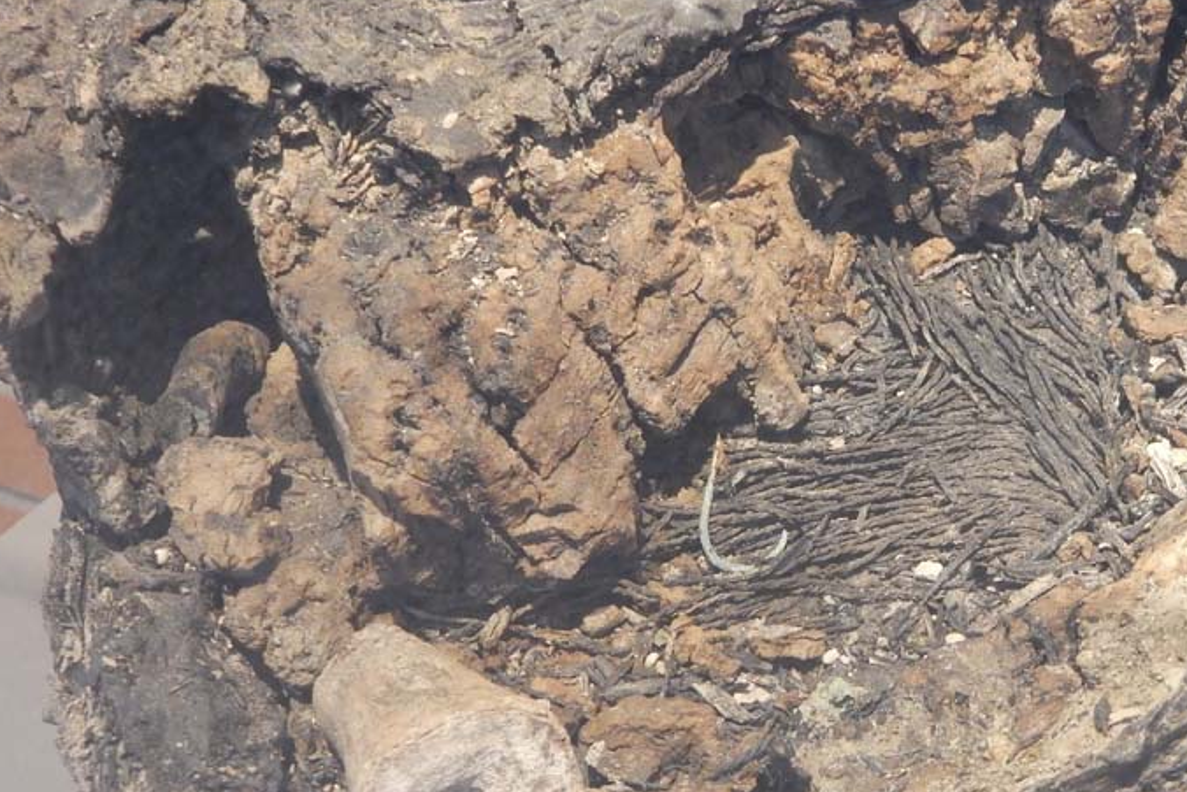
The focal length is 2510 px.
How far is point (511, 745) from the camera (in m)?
0.651
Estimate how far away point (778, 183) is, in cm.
68.1
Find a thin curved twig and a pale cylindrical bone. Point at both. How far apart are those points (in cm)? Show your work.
Thin curved twig: pixel (706, 527), depth ≈ 69.2 cm
Pale cylindrical bone: pixel (446, 771), depth ≈ 64.6 cm
Offset across the image ≈ 9.0 cm
Depth offset = 69.2 − 64.6 = 4.6 cm
Total distance = √(offset across the image² + depth offset²) = √(9.0² + 4.6²) = 10.1 cm
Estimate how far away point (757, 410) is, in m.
0.685
